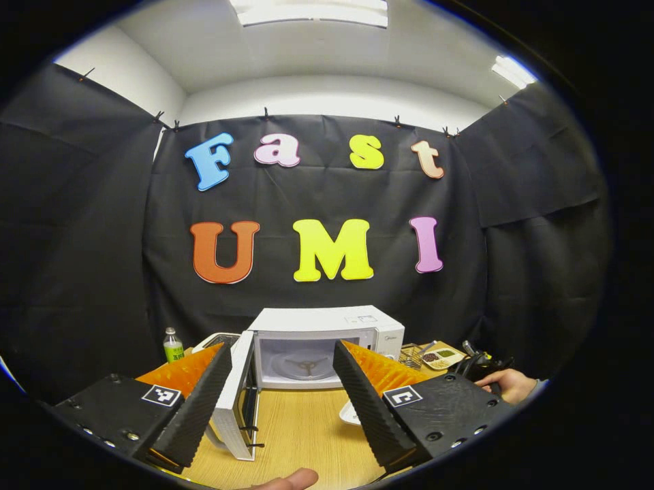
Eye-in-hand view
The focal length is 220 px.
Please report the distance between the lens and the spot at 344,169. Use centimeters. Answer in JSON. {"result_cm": 103.4}
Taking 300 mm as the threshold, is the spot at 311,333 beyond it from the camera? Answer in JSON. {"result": true}
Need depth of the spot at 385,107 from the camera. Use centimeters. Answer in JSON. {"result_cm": 119.4}
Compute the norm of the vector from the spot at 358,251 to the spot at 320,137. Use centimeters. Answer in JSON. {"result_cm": 71.2}
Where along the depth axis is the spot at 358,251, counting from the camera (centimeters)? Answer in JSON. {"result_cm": 99.2}
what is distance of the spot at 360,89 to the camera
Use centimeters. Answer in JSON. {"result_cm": 130.6}
